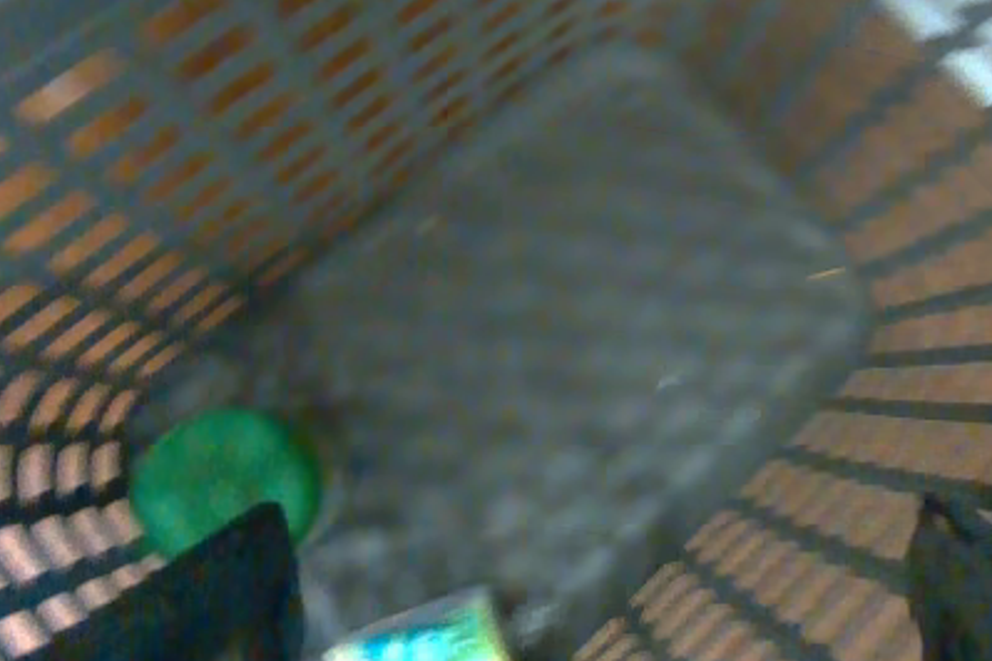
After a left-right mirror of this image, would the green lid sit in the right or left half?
right
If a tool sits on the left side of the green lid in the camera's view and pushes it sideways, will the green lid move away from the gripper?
no
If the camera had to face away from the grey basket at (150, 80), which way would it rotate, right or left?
right
